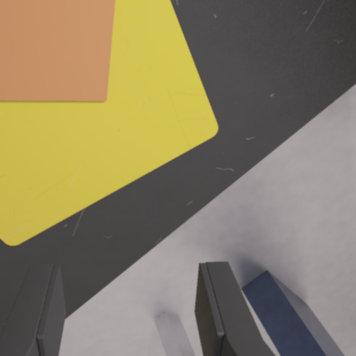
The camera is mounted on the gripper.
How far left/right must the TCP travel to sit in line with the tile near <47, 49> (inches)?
Left 3 in

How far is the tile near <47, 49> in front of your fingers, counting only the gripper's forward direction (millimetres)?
Approximately 244 mm

